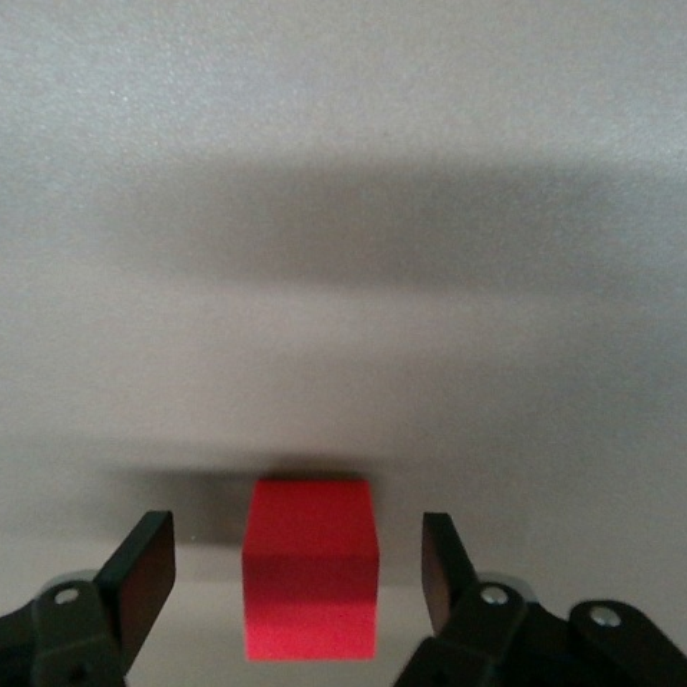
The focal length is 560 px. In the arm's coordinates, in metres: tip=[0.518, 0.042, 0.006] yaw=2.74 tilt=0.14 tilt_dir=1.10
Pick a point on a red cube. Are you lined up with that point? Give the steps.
Red cube: at (310, 572)
Where the gripper would land: (297, 559)
Offset right in the picture ~ 0.006 m
Offset up in the picture ~ 0.014 m (as if seen from straight overhead; perspective puts the point's pixel below the landing spot)
Picture right, in the arm's axes = (cos(yaw), sin(yaw)) = (cos(2.74), sin(2.74)) = (-0.920, 0.391)
Picture up, in the arm's axes = (-sin(yaw), cos(yaw)) = (-0.391, -0.920)
Move = offset right * picture right + offset up * picture up = 0.006 * (-0.920, 0.391) + 0.014 * (-0.391, -0.920) = (-0.011, -0.011) m
Goal = tip + move = (0.518, 0.042) + (-0.011, -0.011) = (0.507, 0.031) m
Length of the move = sqrt((-0.011)**2 + (-0.011)**2) = 0.016 m
Lined up (within 0.02 m)? 0.016 < 0.02, so yes
